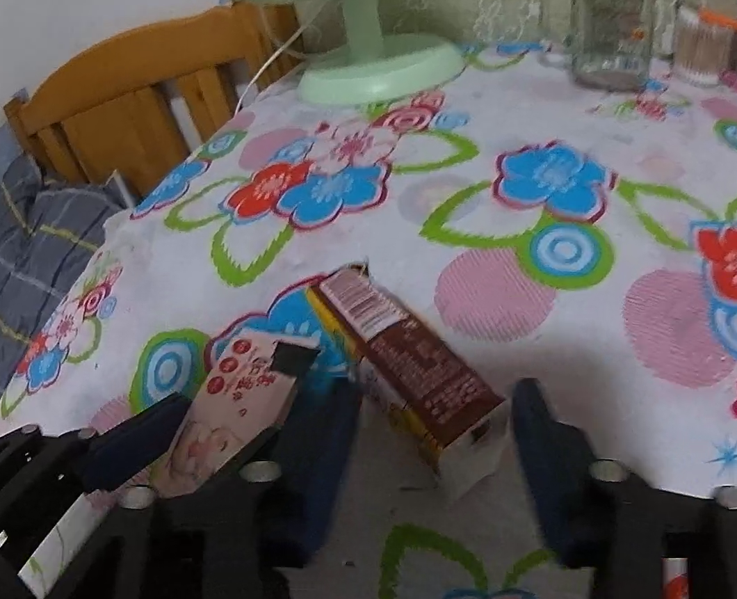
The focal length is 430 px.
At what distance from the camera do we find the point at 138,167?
754 millimetres

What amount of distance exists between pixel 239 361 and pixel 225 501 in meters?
0.098

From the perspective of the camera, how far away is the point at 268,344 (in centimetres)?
17.4

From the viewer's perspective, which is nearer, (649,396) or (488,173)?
(649,396)

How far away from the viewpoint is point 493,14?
39.6 cm

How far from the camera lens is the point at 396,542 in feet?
0.411

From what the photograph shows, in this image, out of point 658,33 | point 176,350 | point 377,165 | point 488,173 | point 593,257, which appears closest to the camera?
point 593,257

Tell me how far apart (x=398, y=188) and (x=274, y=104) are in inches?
9.06

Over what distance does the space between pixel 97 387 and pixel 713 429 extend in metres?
0.289

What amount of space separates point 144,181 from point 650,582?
0.942 meters

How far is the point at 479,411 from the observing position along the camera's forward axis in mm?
97

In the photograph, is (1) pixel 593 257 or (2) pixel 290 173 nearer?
(1) pixel 593 257

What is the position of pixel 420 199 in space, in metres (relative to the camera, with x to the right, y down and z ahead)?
(0.029, -0.057, 0.239)

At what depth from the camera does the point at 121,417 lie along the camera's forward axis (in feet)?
0.601

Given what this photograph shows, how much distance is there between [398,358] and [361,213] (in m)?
0.146

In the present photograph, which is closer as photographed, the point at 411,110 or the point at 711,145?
the point at 711,145

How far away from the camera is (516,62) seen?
36.3 cm

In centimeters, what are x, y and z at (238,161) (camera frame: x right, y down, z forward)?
(-10.9, -11.0, 32.7)

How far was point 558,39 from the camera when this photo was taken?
0.386 metres

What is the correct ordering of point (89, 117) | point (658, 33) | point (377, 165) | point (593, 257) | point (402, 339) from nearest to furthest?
point (402, 339) → point (593, 257) → point (377, 165) → point (658, 33) → point (89, 117)

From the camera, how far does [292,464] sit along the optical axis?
87mm

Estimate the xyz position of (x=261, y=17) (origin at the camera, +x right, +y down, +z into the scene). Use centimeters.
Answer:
(-14.8, -34.7, 44.3)
